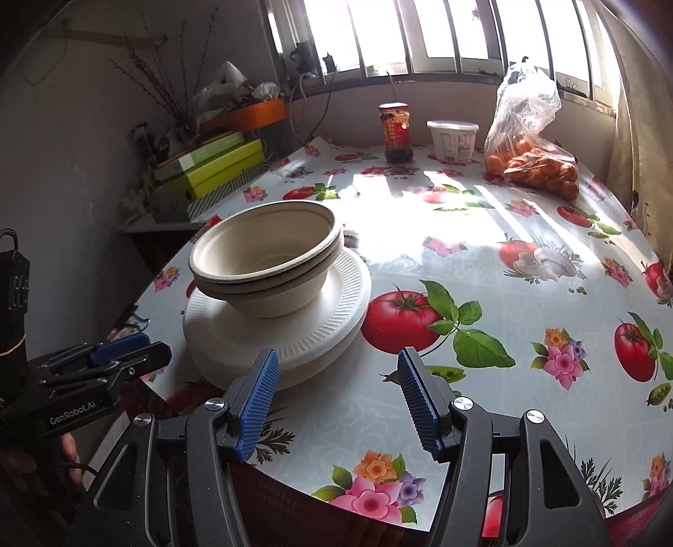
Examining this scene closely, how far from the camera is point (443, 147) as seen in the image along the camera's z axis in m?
0.469

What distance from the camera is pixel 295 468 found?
0.130 m

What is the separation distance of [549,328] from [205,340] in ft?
0.944

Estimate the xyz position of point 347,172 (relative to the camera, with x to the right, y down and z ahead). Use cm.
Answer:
(2.5, -24.7, 52.7)

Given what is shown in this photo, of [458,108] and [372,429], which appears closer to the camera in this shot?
[372,429]

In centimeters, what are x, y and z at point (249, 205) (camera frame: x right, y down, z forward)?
(-17.3, -16.1, 48.0)

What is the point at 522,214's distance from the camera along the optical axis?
29.1 cm

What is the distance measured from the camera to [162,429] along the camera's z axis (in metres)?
0.063

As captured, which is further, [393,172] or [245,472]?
[393,172]

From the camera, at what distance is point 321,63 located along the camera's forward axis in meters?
0.598

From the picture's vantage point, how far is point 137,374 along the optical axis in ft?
0.420

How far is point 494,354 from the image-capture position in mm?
162

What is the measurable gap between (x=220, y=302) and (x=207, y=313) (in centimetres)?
1.9

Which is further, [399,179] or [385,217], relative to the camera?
[399,179]

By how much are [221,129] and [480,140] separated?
757 millimetres

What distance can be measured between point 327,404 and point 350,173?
1.572 feet

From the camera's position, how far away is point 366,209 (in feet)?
1.197

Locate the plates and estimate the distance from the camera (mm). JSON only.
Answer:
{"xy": [295, 333], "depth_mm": 195}
